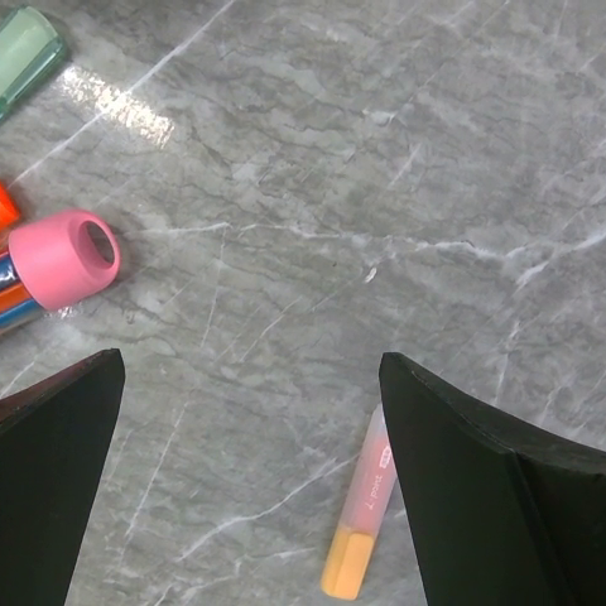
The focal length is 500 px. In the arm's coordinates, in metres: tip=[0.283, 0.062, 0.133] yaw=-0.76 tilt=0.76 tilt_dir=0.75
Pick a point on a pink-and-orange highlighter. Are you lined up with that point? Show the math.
Pink-and-orange highlighter: pixel (373, 480)
Spot straight below the gripper: (246, 306)
Error right in the picture ~ 0.070 m
Error up in the picture ~ -0.097 m
Picture right, in the arm's axes = (cos(yaw), sin(yaw)) = (cos(-0.76), sin(-0.76)) = (0.725, -0.689)
Picture up, in the arm's axes = (-sin(yaw), cos(yaw)) = (0.689, 0.725)
Move = error right * picture right + error up * picture up = 0.070 * (0.725, -0.689) + (-0.097) * (0.689, 0.725) = (-0.016, -0.119) m
New position = tip + move = (0.283, 0.062) + (-0.016, -0.119) = (0.267, -0.057) m
Length of the move = sqrt((-0.016)**2 + (-0.119)**2) = 0.120 m
Lined up (within 0.02 m)? 0.120 >= 0.02, so no
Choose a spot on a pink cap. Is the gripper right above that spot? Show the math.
Pink cap: pixel (58, 261)
Spot straight below the gripper: (246, 306)
Error right in the picture ~ -0.084 m
Error up in the picture ~ 0.028 m
Picture right, in the arm's axes = (cos(yaw), sin(yaw)) = (cos(-0.76), sin(-0.76)) = (0.725, -0.689)
Picture up, in the arm's axes = (-sin(yaw), cos(yaw)) = (0.689, 0.725)
Move = error right * picture right + error up * picture up = -0.084 * (0.725, -0.689) + 0.028 * (0.689, 0.725) = (-0.042, 0.078) m
New position = tip + move = (0.283, 0.062) + (-0.042, 0.078) = (0.241, 0.140) m
Length of the move = sqrt((-0.042)**2 + 0.078**2) = 0.089 m
Lined up (within 0.02 m)? 0.089 >= 0.02, so no
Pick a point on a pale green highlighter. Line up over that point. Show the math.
Pale green highlighter: pixel (24, 51)
Spot straight below the gripper: (246, 306)
Error right in the picture ~ -0.105 m
Error up in the picture ~ 0.126 m
Picture right, in the arm's axes = (cos(yaw), sin(yaw)) = (cos(-0.76), sin(-0.76)) = (0.725, -0.689)
Picture up, in the arm's axes = (-sin(yaw), cos(yaw)) = (0.689, 0.725)
Move = error right * picture right + error up * picture up = -0.105 * (0.725, -0.689) + 0.126 * (0.689, 0.725) = (0.011, 0.164) m
New position = tip + move = (0.283, 0.062) + (0.011, 0.164) = (0.294, 0.226) m
Length of the move = sqrt(0.011**2 + 0.164**2) = 0.164 m
Lined up before moving (within 0.02 m)? 0.164 >= 0.02, so no
